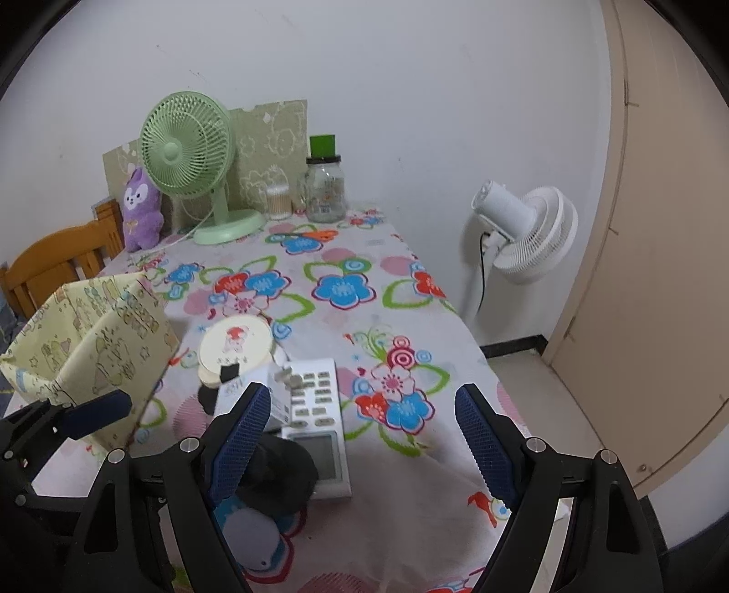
**the depth at the spot at <222, 114>?**
13.3 inches.

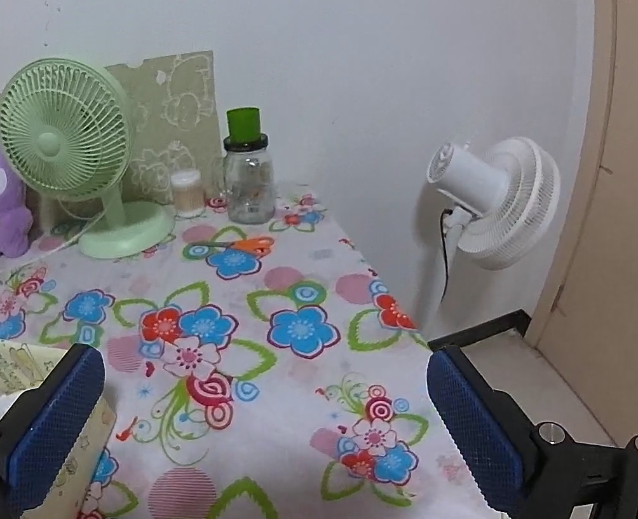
**the depth at the spot at <274, 297>?**
19.1 inches.

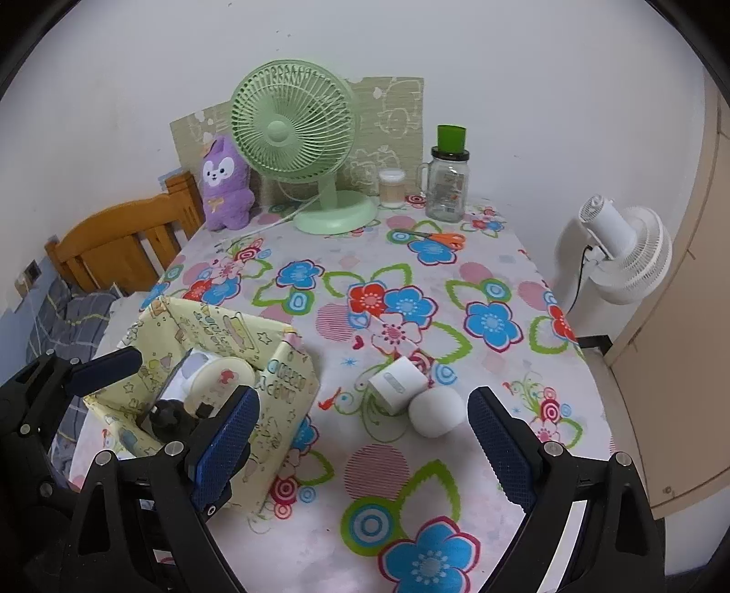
**the depth at the spot at <307, 344>?**
12.9 inches.

